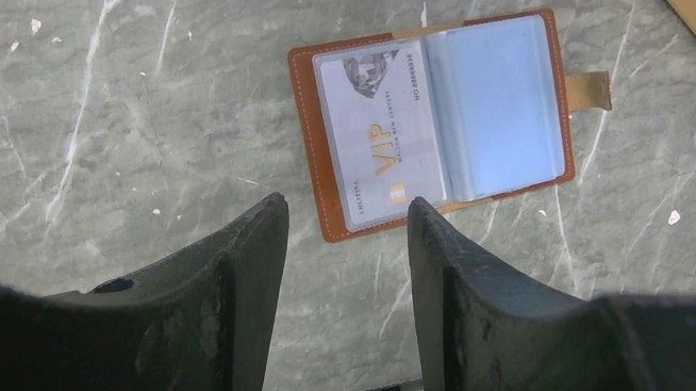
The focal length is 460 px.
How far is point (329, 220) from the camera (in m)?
0.24
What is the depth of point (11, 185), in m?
0.21
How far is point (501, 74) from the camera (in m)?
0.26
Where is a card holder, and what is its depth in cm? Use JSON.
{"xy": [434, 108], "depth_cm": 25.1}
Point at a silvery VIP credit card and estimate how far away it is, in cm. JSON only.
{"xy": [371, 77], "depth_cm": 24.0}
